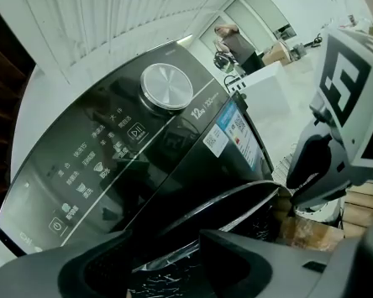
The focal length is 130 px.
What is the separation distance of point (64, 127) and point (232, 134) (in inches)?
9.22

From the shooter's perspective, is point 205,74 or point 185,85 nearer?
point 185,85

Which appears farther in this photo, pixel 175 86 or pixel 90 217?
pixel 175 86

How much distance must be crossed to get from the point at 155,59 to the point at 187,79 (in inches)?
2.34

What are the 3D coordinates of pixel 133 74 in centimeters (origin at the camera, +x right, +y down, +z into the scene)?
(-6.5, -10.0, 14.8)

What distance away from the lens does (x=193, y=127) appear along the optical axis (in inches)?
6.98

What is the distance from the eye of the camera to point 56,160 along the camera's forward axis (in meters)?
0.091

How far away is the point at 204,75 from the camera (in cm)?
21.0

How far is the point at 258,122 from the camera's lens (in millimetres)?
2190

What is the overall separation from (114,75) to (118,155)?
4.04 inches

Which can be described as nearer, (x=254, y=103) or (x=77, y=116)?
(x=77, y=116)

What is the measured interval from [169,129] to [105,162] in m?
0.086

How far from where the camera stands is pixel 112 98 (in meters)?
0.130

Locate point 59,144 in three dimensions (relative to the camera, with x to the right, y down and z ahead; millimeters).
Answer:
(-132, -10, 95)

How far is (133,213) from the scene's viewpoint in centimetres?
12.2

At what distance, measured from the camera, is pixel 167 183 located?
0.146m

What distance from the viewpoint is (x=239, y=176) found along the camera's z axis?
0.681 ft
